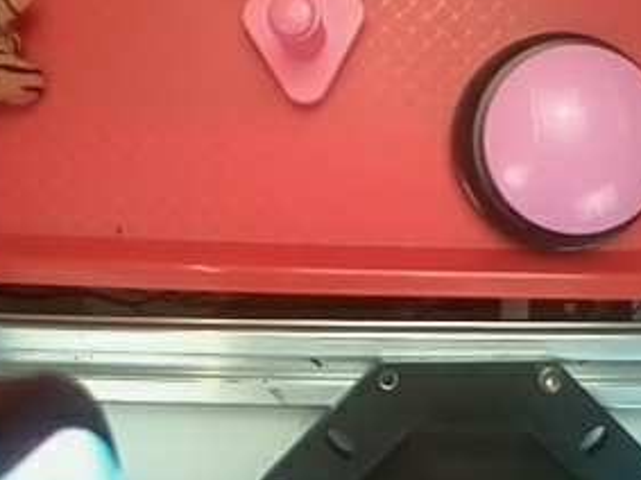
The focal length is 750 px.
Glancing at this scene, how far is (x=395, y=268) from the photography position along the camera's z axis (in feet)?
0.975

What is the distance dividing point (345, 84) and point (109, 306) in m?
0.130

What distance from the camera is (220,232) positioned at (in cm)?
30.9

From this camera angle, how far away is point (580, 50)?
0.880ft

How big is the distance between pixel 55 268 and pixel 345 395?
0.401ft

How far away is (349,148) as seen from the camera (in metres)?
0.302

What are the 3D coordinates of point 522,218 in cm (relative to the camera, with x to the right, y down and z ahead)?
(7.6, -0.7, 27.9)

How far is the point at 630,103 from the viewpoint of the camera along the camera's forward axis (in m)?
0.267

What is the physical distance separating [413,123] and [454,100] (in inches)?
0.75

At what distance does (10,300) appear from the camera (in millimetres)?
314

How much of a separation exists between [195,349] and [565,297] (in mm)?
148

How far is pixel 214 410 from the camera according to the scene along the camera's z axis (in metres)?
0.310

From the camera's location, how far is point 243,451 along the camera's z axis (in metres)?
0.310

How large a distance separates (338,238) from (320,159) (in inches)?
1.29

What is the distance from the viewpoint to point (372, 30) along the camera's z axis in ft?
0.980

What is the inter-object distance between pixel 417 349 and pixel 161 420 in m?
0.106

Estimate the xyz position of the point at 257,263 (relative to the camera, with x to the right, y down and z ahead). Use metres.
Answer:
(-0.025, 0.009, 0.300)

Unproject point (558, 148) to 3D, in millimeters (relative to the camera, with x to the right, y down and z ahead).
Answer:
(88, -33, 270)
